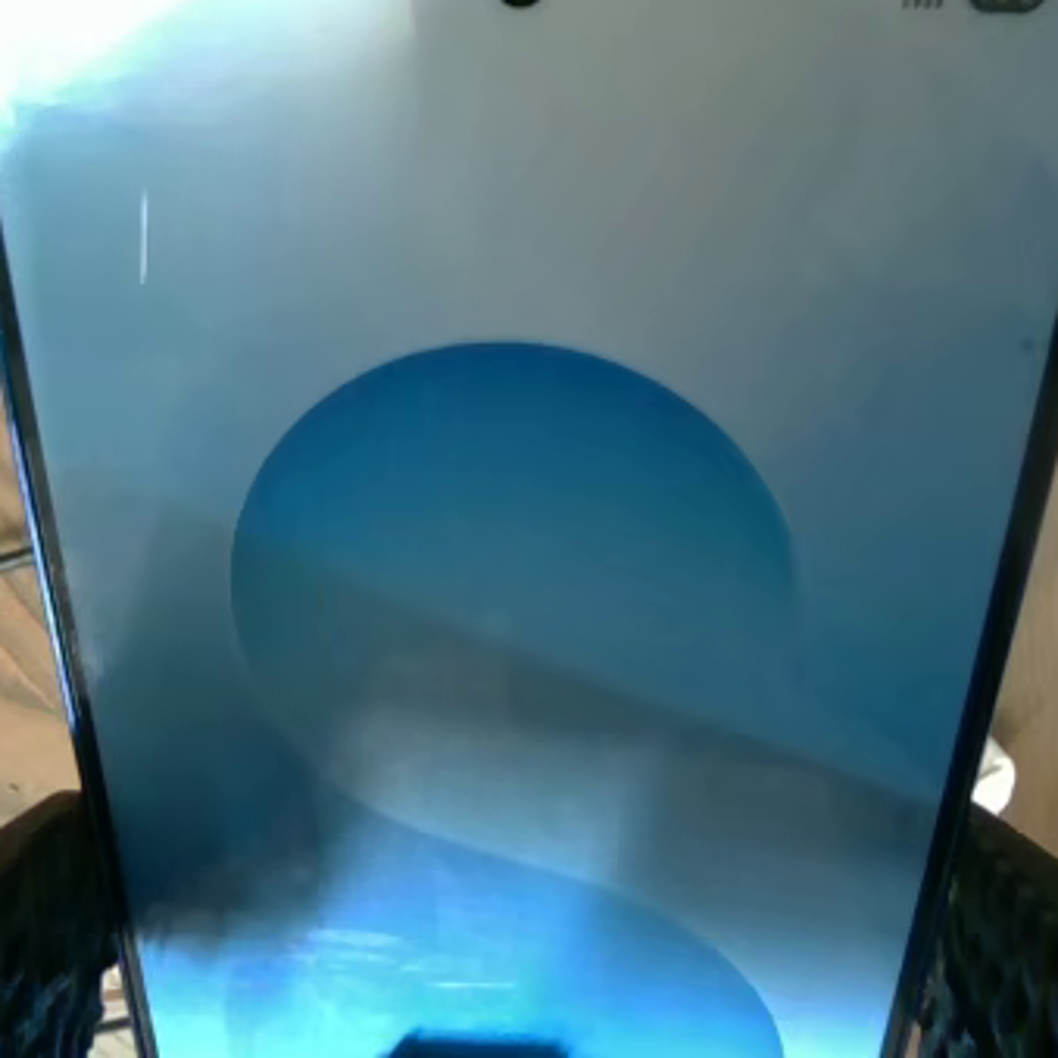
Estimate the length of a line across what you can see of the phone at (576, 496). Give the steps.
Real span ≈ 7.4 cm
Edges: (26, 496), (1040, 496)
Span in the image = 1040 − 26 = 1014 px
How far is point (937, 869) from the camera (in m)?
0.09
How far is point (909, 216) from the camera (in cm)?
6.5
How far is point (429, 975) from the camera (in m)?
0.09
